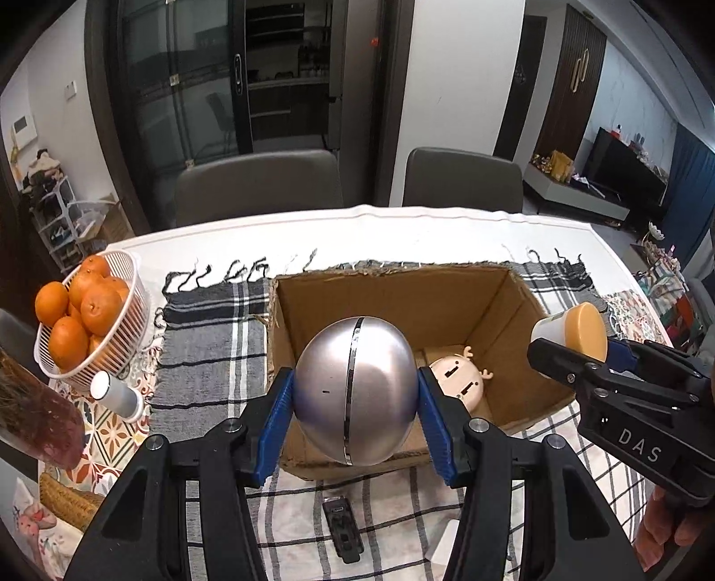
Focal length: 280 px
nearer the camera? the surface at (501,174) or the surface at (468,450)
the surface at (468,450)
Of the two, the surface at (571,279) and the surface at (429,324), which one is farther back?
the surface at (571,279)
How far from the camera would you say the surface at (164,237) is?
approximately 47.7cm
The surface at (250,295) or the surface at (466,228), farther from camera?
the surface at (466,228)
